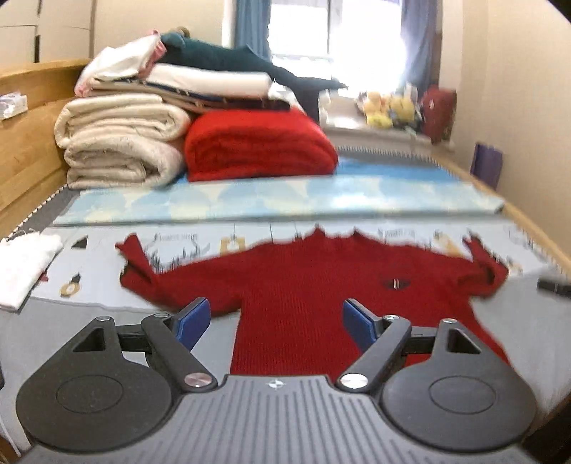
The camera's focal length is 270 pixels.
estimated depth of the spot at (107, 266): 0.523 metres
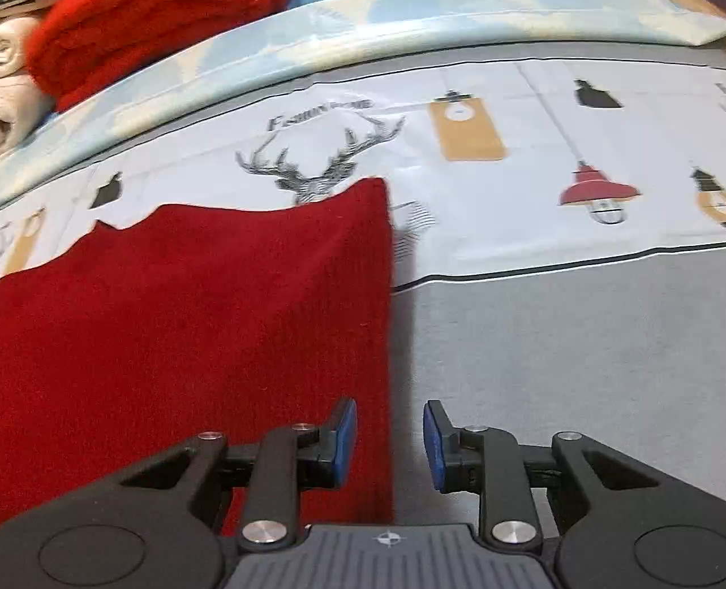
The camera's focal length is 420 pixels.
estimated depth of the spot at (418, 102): 0.427 metres
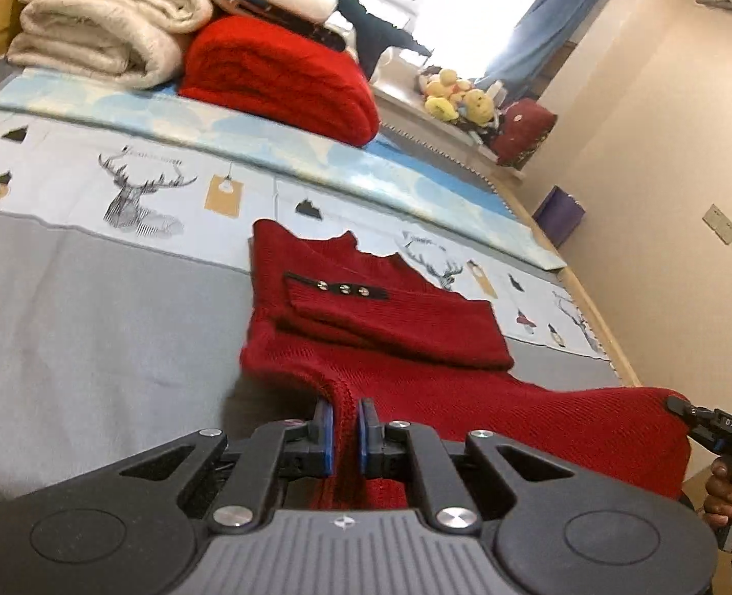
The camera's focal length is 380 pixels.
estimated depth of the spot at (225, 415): 0.349 metres
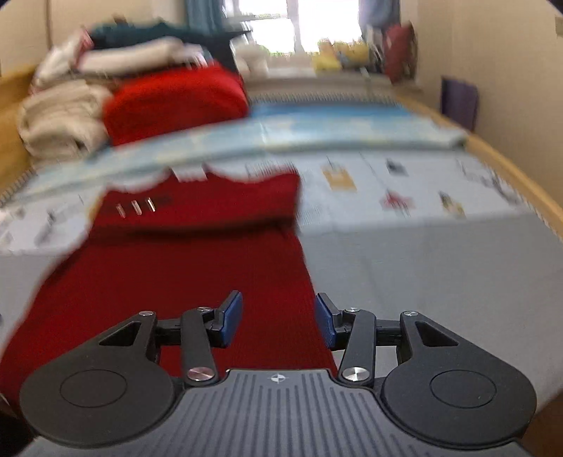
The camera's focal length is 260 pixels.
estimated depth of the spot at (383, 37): 1.319 metres
